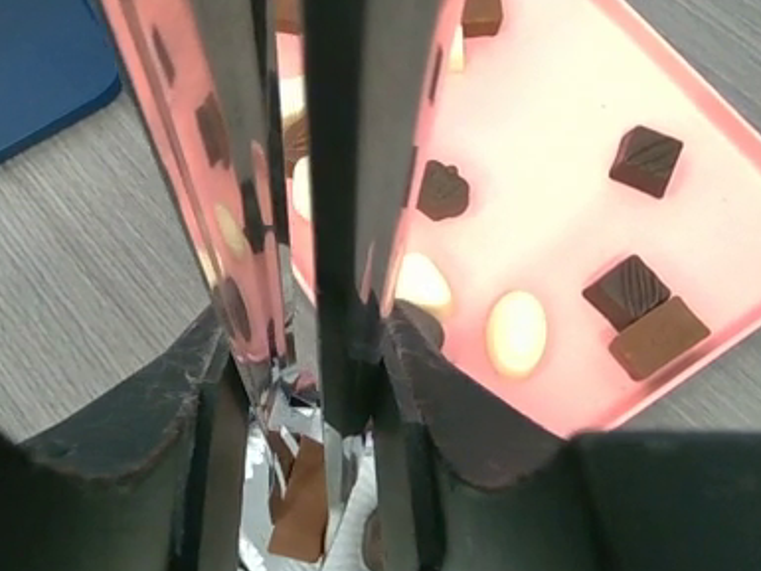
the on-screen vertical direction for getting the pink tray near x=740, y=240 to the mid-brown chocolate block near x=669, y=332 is down
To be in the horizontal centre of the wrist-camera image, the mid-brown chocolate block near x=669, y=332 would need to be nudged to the left.
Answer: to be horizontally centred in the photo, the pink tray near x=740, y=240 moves left.
